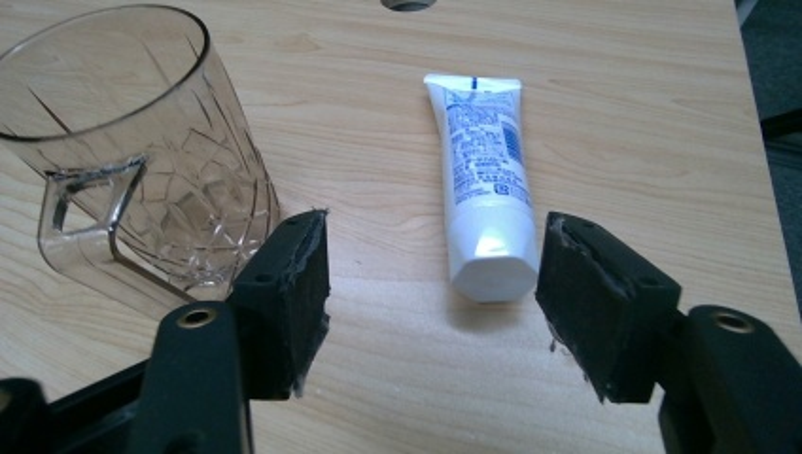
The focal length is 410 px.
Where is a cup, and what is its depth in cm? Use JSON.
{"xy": [123, 125], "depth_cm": 12.3}
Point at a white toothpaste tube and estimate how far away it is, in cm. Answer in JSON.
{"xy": [490, 233], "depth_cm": 16.2}
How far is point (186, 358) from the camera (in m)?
0.058
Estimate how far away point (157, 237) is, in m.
0.164
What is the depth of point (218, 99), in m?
0.150
